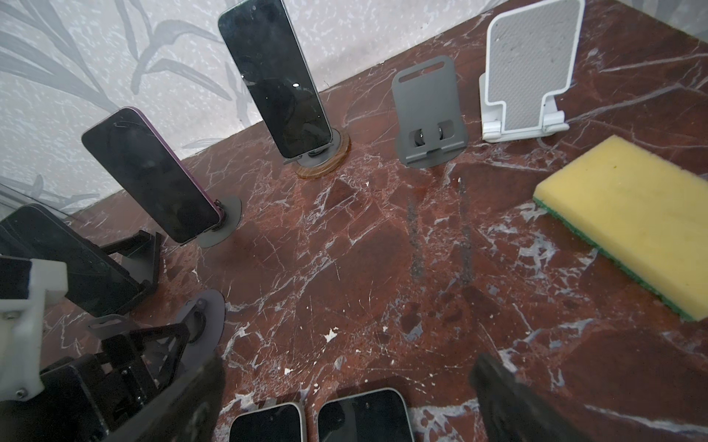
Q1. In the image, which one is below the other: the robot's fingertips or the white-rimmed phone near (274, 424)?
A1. The white-rimmed phone near (274, 424)

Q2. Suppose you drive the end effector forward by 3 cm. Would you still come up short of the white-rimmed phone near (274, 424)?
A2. Yes

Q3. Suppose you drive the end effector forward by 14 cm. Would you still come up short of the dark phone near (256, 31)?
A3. Yes

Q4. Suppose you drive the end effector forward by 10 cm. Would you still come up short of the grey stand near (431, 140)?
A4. Yes

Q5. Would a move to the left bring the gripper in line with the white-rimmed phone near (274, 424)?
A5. Yes

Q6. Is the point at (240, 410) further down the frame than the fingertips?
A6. Yes

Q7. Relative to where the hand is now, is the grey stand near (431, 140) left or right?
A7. Right

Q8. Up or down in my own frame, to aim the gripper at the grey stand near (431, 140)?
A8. Up

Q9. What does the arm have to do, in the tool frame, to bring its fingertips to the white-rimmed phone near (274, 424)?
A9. 5.6 cm to the left; 14.2 cm down; 5.2 cm forward

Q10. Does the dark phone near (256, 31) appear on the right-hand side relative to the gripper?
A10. No

